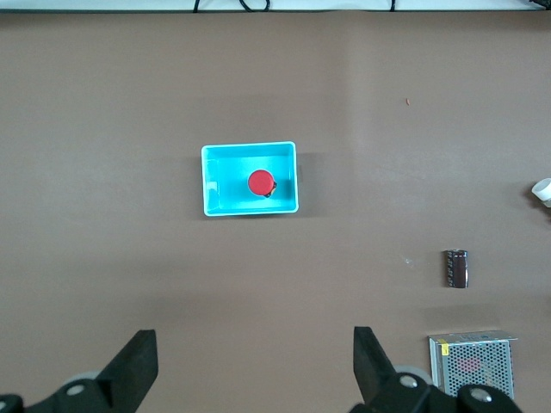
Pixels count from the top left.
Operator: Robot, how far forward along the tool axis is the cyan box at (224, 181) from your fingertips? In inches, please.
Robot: about 16.6 inches
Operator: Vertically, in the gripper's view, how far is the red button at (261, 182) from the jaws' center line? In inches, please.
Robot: 2.9 inches up
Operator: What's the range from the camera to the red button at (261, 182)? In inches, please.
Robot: about 19.7 inches
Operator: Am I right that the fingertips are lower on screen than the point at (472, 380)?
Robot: no
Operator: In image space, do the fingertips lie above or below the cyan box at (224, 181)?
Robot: below
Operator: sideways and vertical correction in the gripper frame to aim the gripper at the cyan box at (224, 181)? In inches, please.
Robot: 3.3 inches left, 3.0 inches up
